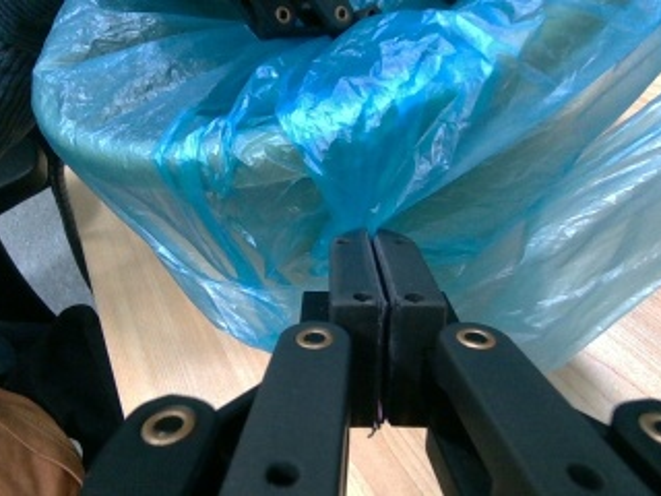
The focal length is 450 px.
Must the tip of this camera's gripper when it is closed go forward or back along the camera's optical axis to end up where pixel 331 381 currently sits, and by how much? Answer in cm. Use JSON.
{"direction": "back", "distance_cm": 4.8}

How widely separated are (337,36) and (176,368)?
0.24 metres

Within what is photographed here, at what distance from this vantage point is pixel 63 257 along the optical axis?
1438mm

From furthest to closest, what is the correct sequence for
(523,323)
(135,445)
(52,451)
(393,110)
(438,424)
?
1. (52,451)
2. (523,323)
3. (393,110)
4. (438,424)
5. (135,445)

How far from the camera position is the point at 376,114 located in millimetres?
123

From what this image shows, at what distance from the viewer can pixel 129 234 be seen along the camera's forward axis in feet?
1.34

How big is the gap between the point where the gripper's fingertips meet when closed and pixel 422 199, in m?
0.03

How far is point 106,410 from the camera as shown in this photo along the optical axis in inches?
13.10

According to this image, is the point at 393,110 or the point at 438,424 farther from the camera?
the point at 393,110

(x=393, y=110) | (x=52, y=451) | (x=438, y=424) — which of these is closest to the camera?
(x=438, y=424)

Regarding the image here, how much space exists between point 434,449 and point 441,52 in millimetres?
105

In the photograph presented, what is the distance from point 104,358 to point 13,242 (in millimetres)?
1546

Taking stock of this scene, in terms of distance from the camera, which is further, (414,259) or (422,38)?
(422,38)

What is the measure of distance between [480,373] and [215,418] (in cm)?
3.8

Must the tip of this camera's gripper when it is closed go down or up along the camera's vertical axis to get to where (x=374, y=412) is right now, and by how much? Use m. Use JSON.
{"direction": "down", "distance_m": 0.025}

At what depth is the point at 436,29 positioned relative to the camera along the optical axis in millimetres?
132

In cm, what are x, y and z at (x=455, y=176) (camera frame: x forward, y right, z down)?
(13.6, 3.8, -2.1)

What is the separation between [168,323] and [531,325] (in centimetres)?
25.5

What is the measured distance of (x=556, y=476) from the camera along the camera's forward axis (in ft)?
0.16

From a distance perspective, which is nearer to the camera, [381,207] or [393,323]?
[393,323]

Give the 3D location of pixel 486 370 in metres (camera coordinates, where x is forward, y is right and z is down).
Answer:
(0.066, 0.023, 0.018)

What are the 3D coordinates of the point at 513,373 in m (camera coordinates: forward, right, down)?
(0.066, 0.027, 0.018)

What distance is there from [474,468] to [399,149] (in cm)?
8.7

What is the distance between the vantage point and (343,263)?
95 mm

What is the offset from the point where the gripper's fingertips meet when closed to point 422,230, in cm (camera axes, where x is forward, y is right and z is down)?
(3.9, 2.4, -1.2)

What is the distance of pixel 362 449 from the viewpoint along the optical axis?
0.793 feet

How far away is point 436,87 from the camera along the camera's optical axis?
123 mm
